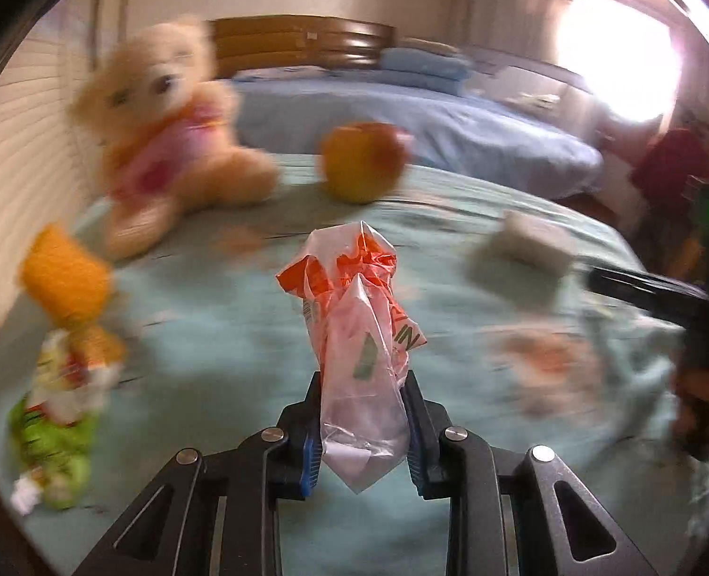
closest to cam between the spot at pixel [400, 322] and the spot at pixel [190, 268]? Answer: I'd say the spot at pixel [400, 322].
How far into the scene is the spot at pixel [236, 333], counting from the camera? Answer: It's roughly 16.3 cm from the lens.
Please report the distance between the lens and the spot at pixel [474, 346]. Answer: Close to 16.8 cm.
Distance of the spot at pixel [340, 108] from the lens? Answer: Somewhere near 43.4 cm.
